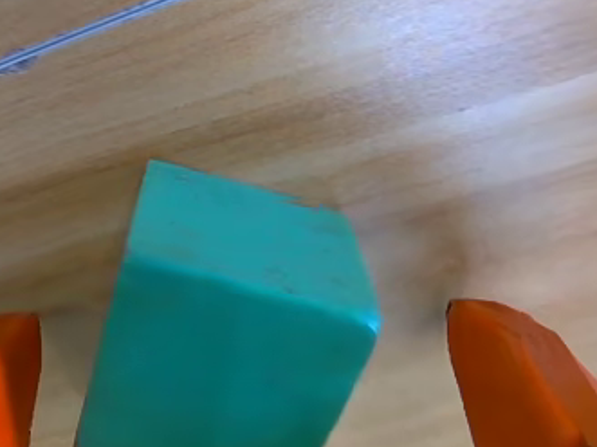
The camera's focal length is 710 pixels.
1. So is the teal-green cube at [231, 327] further from the camera than 8 centimetres, would you say? Answer yes or no.
yes
2. Estimate the true distance between the surface at [242, 60] and the teal-green cube at [231, 327]. In centimetres, please.
5
3. Tell me how far into the scene the surface at [107, 287] sits, measured from the camera. In centimetres, please.
14
4. What is the depth value of the surface at [228, 238]? In centimetres, please.
11
5. So is the surface at [172, 33] further from the camera than 8.1 centimetres, would you say? Answer yes or no.
yes
6. The surface at [323, 408] is how far from the camera? In centimetres, please.
11
